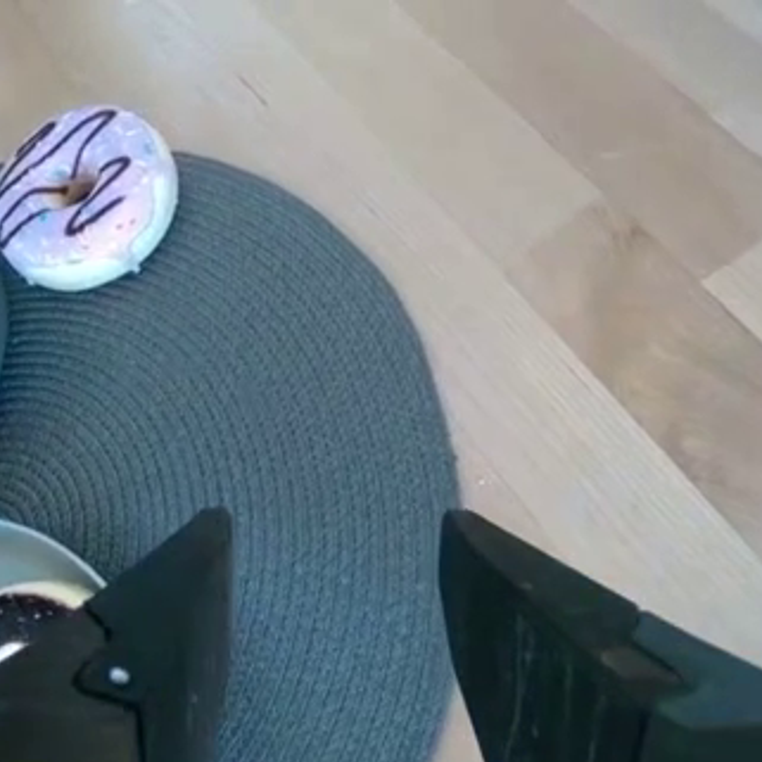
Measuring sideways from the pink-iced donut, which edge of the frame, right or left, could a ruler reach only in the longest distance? right
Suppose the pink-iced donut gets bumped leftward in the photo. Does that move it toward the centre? no
